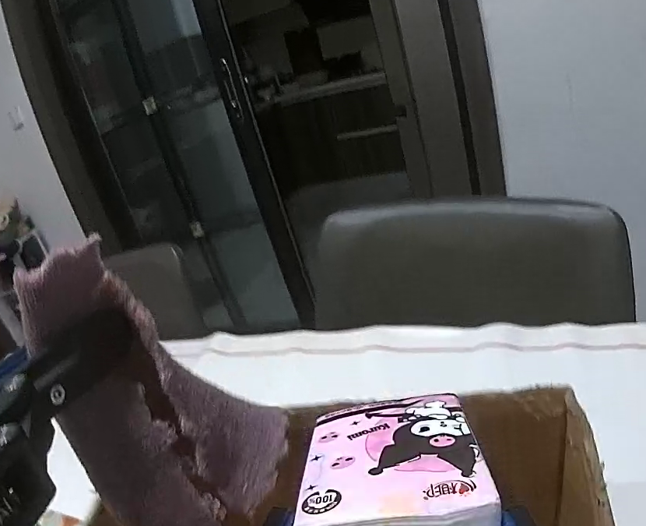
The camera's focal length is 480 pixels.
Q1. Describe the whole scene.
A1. A dark mechanical gripper holds a fuzzy, dusty pink piece of fabric near an open brown cardboard box on a table with a white cover. A pink package with a black and white cartoon character is at the box. Behind the table are dark chairs, a dark-framed sliding glass door and pale walls.

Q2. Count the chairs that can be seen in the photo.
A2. Two chairs can be seen.

Q3. Which is further into the scene, the spot at pixel [258, 294] or the cardboard box at [581, 470]?
A3. spot at pixel [258, 294]

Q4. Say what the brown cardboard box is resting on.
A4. The cardboard box is on a table with a white covering.

